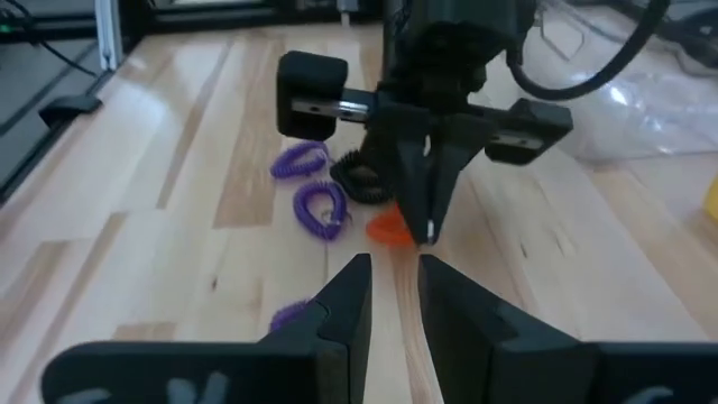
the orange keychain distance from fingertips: 0.16 m.
